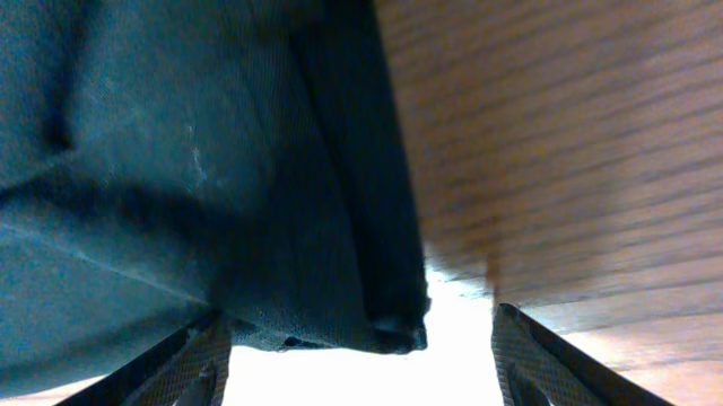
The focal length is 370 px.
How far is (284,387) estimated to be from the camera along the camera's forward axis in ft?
0.40

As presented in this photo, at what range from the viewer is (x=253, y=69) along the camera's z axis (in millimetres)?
79

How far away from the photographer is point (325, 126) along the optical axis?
0.271 feet

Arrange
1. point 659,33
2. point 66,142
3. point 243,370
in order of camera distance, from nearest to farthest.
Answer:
point 659,33 → point 66,142 → point 243,370

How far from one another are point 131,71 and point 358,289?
0.245 feet

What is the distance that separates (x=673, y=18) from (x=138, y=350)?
0.16 m

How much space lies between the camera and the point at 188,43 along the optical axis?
0.262ft

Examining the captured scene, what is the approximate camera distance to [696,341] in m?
0.09

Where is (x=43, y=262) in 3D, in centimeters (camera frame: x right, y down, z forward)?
(-9.4, 1.8, 10.8)

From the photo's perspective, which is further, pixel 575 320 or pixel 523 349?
pixel 575 320

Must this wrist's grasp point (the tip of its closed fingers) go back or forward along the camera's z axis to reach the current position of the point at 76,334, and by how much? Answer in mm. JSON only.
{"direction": "forward", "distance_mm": 21}

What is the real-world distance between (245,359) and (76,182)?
7.4 cm

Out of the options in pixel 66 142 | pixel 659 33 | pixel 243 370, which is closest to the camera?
pixel 659 33

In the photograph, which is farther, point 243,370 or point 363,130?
point 243,370

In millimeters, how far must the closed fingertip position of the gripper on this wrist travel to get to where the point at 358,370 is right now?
27

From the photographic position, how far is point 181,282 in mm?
99

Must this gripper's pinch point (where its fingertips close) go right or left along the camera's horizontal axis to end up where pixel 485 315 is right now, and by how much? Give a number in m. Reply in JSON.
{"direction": "right", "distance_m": 0.035}

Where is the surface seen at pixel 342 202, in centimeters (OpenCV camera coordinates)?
(-0.4, 0.0, 8.8)

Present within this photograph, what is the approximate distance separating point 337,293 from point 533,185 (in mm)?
54

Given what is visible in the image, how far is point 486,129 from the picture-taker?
0.08 meters

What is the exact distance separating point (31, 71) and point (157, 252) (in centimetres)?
5.2

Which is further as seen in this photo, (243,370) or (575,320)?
(243,370)

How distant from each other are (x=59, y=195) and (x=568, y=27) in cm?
12.9

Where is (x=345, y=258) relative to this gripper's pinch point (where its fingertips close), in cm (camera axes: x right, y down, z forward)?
(-0.3, -2.1, -0.4)

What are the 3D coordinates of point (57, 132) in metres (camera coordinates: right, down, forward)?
(-0.076, -0.017, 0.092)

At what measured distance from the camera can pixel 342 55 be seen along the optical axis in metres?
0.08

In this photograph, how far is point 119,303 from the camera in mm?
109
